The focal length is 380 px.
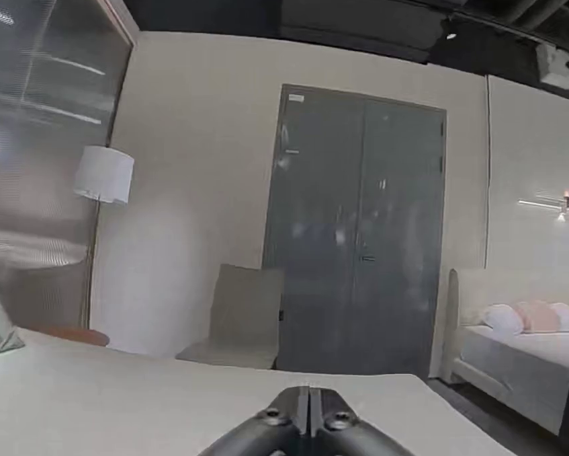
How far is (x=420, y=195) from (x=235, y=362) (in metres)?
2.088

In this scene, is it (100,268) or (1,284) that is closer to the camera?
(1,284)

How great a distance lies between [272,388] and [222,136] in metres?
2.253

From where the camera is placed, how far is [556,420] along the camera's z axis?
1390 millimetres

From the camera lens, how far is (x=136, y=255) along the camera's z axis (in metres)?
2.856

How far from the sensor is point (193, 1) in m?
3.079

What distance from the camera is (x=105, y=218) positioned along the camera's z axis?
2876 mm

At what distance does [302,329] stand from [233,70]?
85.76 inches

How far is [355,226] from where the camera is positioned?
9.681 feet

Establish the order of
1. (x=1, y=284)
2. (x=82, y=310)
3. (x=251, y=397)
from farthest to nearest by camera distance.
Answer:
(x=82, y=310) > (x=1, y=284) > (x=251, y=397)

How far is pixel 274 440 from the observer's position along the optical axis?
8.1 cm

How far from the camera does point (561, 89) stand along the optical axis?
3.158 meters

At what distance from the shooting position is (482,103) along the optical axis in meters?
3.072

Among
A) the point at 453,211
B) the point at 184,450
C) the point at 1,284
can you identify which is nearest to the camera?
the point at 184,450

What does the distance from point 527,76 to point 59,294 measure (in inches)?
177.39

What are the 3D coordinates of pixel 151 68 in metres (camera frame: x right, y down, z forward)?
(-1.171, -1.365, 3.008)

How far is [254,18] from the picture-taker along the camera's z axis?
3069mm

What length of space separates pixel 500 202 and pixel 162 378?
3.018 metres

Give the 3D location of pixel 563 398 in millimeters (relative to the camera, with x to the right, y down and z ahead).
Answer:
(1328, 839, 1392)

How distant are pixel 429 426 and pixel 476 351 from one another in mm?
1847

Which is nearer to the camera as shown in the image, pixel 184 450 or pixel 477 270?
pixel 184 450

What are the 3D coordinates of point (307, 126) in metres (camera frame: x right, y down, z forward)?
(0.177, -0.820, 3.001)

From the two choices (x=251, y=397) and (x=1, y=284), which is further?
(x=1, y=284)
